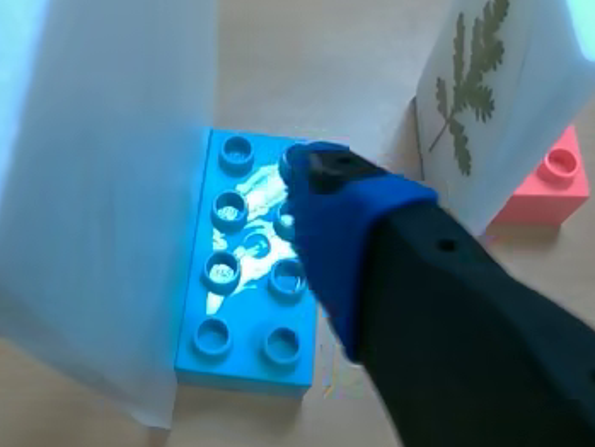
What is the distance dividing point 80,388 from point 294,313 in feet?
0.19

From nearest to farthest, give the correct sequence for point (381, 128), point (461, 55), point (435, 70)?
point (461, 55), point (435, 70), point (381, 128)

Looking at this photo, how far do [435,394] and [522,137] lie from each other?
53mm

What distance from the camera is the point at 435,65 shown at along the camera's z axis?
184 mm

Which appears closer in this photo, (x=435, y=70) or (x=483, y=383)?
(x=483, y=383)

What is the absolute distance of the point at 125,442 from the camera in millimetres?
170

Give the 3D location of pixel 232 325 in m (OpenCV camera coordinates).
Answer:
(-0.016, 0.025, 0.168)

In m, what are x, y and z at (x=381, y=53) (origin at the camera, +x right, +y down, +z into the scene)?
(0.027, -0.055, 0.216)

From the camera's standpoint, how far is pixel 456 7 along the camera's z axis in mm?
165

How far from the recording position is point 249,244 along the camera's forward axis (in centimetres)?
17.6

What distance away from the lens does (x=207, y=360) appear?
0.539 feet

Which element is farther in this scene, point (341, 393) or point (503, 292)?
point (341, 393)

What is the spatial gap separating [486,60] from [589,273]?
8.0 cm

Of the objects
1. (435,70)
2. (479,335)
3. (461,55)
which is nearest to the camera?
(479,335)

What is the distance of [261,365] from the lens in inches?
6.50

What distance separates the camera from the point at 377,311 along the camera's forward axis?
0.12 metres

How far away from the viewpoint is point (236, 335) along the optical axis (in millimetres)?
167

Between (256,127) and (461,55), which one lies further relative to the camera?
(256,127)

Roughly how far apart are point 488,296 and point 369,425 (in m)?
0.10

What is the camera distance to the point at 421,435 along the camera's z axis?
0.359ft

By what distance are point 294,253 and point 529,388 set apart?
0.10 metres

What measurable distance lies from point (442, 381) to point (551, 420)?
0.03 meters

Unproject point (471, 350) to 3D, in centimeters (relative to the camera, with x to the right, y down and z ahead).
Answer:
(2.2, 1.6, 9.1)
